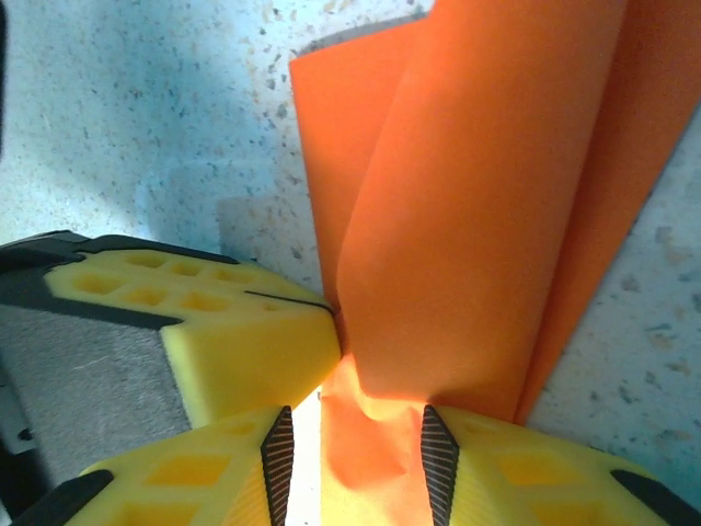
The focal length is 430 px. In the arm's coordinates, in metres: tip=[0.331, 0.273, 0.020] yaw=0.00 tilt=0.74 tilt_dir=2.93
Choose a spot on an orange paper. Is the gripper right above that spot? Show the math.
Orange paper: at (485, 159)
Where the gripper would land: (385, 405)
Gap right in the image ≈ 0.020 m
Gap up in the image ≈ 0.056 m
Image right, in the arm's axes = (cos(yaw), sin(yaw)) = (cos(0.00), sin(0.00)) = (1.000, 0.000)
Image up, in the arm's axes = (-sin(yaw), cos(yaw)) = (0.000, 1.000)
Move = gap right × image right + gap up × image up = 0.020 × (1.000, 0.000) + 0.056 × (0.000, 1.000) = (0.020, 0.056) m
New position = tip + move = (0.331, 0.273) + (0.020, 0.056) = (0.351, 0.329) m
Distance to move = √(0.020² + 0.056²) = 0.059 m
Lined up (within 0.02 m)? 0.059 ≥ 0.02, so no
